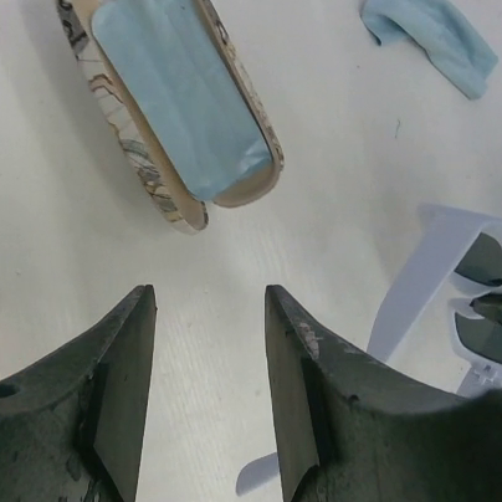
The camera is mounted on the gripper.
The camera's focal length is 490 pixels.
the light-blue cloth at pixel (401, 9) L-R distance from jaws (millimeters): 153 right
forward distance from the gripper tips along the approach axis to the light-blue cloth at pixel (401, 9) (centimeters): 29.8
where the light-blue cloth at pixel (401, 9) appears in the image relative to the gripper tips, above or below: above
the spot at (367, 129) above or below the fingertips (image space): above
